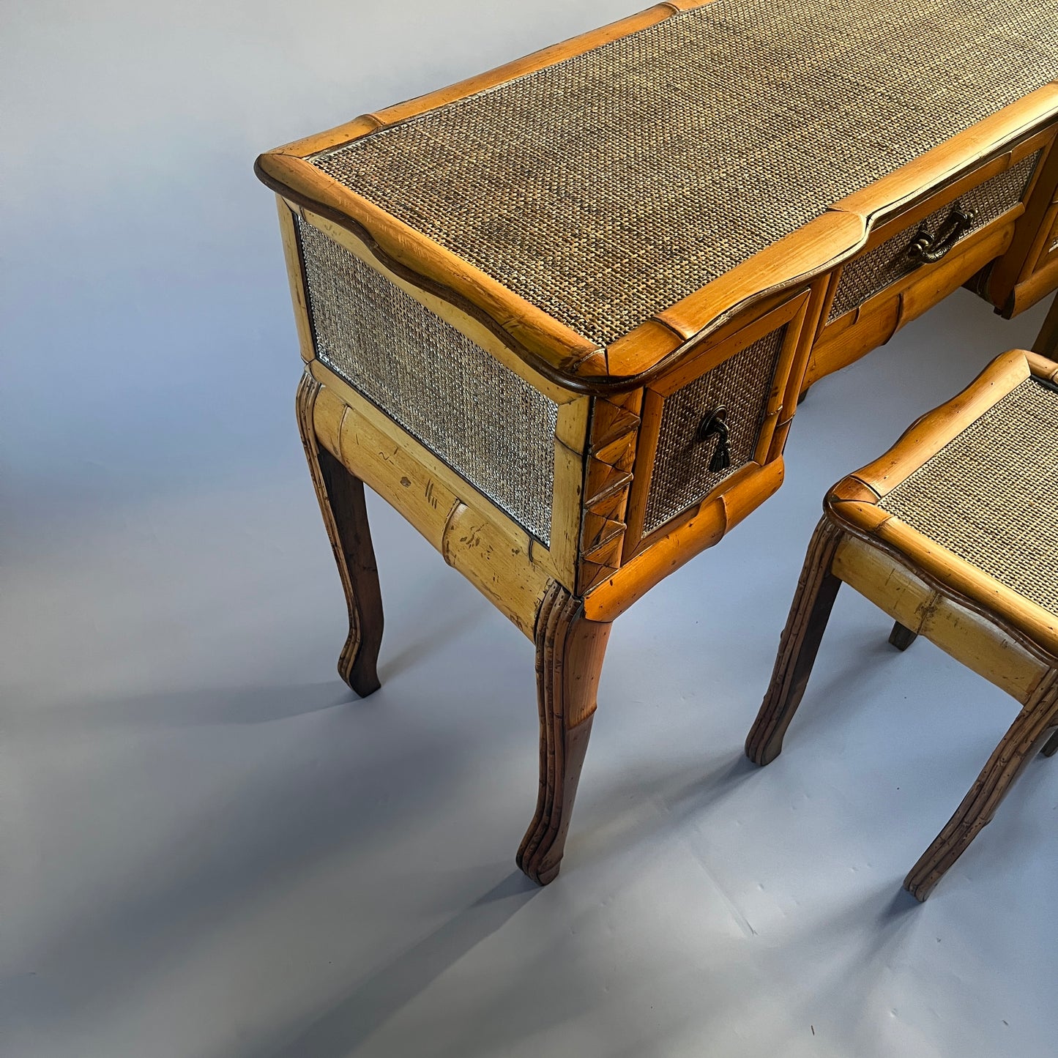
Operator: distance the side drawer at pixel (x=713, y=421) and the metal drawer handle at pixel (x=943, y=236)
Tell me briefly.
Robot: Around 1.5 ft.
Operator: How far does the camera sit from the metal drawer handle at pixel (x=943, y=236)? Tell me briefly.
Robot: Around 6.2 ft.
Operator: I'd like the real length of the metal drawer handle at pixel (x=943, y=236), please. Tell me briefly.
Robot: Estimated 0.3 ft.
